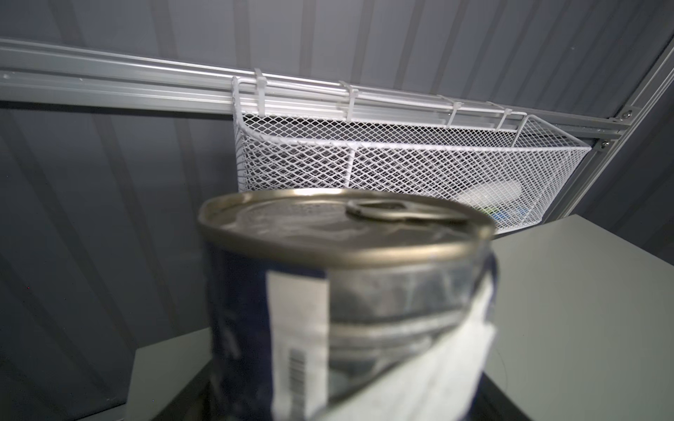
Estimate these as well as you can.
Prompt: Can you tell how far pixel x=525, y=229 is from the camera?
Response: That's 31.4 cm.

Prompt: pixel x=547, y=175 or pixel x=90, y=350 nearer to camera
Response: It's pixel x=547, y=175.

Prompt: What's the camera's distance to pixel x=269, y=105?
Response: It's roughly 21.1 cm from the lens.

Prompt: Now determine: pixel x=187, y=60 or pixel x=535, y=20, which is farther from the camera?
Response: Pixel x=535, y=20 lies farther out.

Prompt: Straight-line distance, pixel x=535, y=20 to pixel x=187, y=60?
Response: My estimate is 40.7 cm.

